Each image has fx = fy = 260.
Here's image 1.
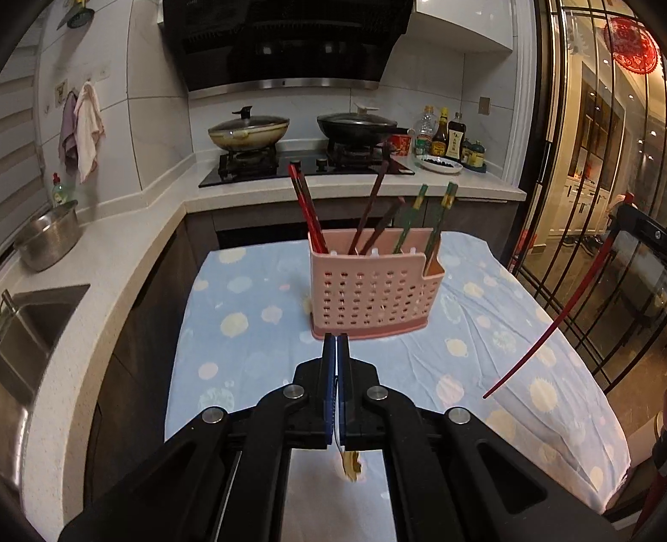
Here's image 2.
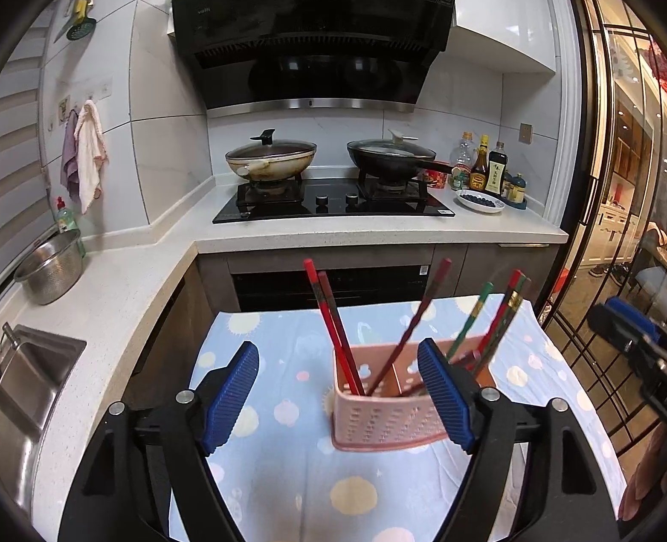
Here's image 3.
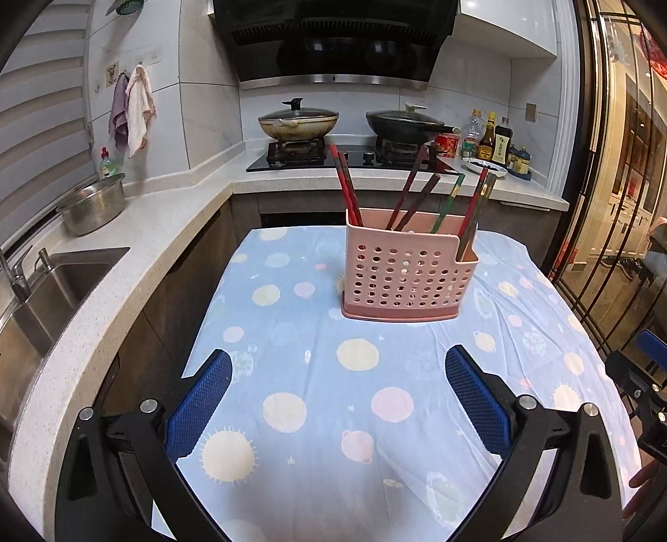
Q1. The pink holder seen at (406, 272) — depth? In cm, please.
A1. 32.4 cm.

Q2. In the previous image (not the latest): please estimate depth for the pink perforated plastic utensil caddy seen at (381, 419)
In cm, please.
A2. 22.3 cm.

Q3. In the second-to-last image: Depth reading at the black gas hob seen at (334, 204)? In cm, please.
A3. 81.6 cm.

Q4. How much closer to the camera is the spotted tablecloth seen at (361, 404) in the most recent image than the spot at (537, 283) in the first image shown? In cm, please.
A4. 68.3 cm.

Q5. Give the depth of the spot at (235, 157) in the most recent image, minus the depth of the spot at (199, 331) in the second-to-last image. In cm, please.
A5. 38.5 cm.

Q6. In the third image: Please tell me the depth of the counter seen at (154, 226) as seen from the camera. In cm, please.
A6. 51.1 cm.

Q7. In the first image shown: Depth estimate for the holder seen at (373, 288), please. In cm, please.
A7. 32.3 cm.

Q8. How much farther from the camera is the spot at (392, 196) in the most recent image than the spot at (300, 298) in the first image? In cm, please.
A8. 34.4 cm.

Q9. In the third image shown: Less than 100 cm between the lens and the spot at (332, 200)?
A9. Yes.

